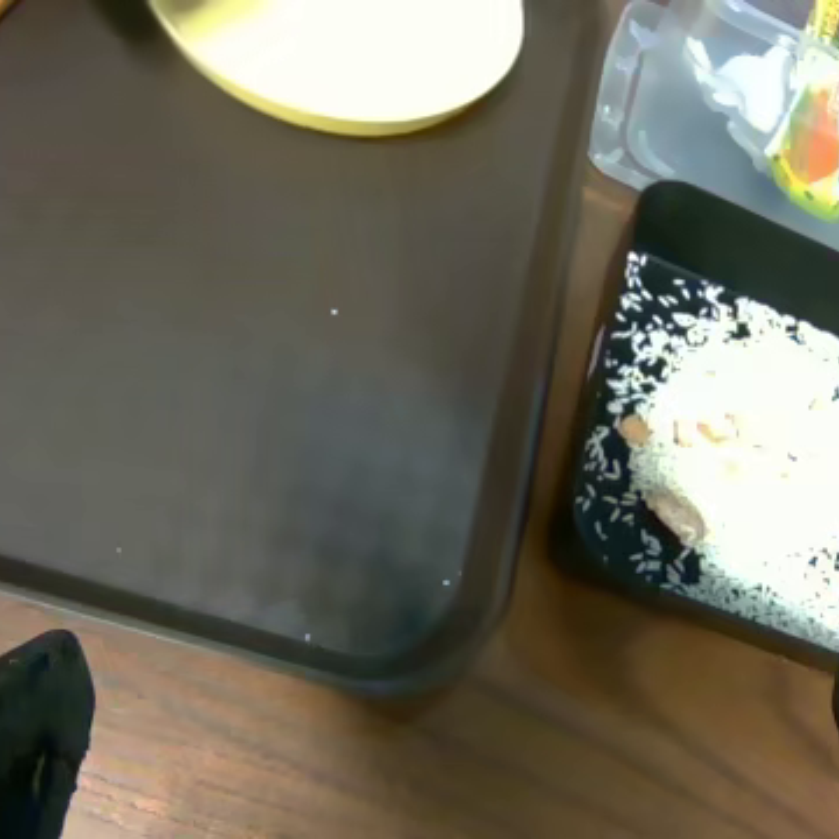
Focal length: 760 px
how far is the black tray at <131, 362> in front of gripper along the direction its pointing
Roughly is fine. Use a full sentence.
Along the tool axis, the black tray at <131, 362> sits beyond the tool tip by 19 centimeters.

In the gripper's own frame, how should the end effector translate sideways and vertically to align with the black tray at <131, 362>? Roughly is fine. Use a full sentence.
The sideways and vertical offset from the gripper's axis to the black tray at <131, 362> is 12 centimeters to the left and 3 centimeters down.

